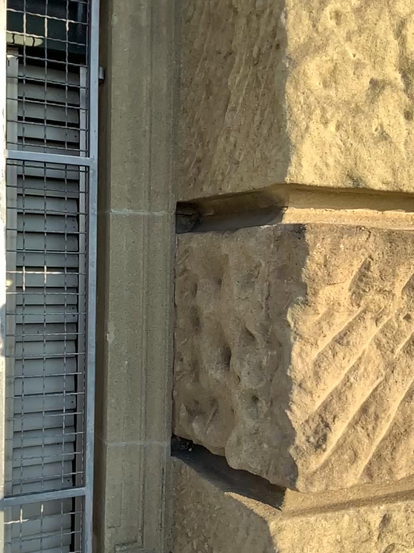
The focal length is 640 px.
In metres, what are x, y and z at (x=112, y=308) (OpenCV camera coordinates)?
(-0.21, 0.07, 1.42)

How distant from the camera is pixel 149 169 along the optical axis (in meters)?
1.40

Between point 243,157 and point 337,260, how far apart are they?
26cm

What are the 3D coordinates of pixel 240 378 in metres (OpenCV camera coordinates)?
(0.06, 0.19, 1.17)

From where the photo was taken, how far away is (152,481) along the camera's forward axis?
1417mm

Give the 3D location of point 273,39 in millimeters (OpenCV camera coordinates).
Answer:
(110, -392, 1076)

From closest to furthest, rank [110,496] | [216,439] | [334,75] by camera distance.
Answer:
[334,75] → [216,439] → [110,496]

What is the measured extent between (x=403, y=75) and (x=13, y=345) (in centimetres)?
94

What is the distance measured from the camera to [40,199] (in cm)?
143

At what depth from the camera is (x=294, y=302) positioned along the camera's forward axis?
41.8 inches

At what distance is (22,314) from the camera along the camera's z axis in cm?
140

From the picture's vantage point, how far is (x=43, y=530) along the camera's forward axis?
149 cm

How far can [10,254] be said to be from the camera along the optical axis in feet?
4.42

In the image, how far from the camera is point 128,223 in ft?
4.63

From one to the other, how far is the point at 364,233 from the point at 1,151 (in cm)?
75

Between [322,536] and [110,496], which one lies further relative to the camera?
[110,496]

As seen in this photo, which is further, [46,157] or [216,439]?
[46,157]

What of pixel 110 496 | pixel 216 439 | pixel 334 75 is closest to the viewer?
pixel 334 75

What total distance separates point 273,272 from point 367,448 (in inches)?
13.4

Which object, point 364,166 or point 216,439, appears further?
point 216,439

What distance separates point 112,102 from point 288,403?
0.76 m

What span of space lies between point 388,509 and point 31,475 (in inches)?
31.4

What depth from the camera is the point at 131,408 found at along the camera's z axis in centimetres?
142
